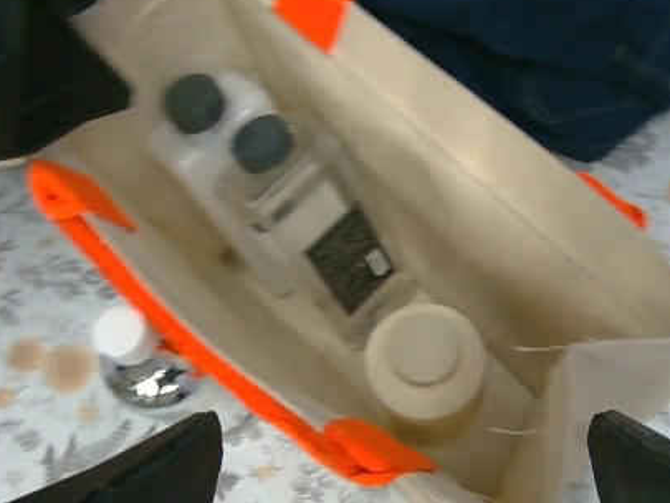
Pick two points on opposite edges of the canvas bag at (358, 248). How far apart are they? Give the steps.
Physical size ≈ 16.5 cm
Endpoints: (235, 395), (481, 102)
Size in pixels = √((481 - 235)² + (395 - 102)²) = 383 px
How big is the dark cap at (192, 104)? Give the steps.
Physical size ≈ 3.3 cm
Endpoints: (169, 120), (217, 88)
Size in pixels = √((217 - 169)² + (120 - 88)²) = 58 px
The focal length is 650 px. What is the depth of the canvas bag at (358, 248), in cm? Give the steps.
Depth = focal length · physical size / size in pixels = 650 · 16.5 / 383 = 28.0 cm
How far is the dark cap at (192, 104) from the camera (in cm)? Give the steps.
Depth = focal length · physical size / size in pixels = 650 · 3.3 / 58 = 37.0 cm
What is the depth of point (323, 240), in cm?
41.6
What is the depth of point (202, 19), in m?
0.357
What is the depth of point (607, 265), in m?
0.276
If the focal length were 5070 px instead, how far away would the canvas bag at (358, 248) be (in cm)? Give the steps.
Depth = focal length · physical size / size in pixels = 5070 · 16.5 / 383 = 218.4 cm
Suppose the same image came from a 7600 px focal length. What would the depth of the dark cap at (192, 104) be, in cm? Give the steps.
Depth = focal length · physical size / size in pixels = 7600 · 3.3 / 58 = 432.4 cm
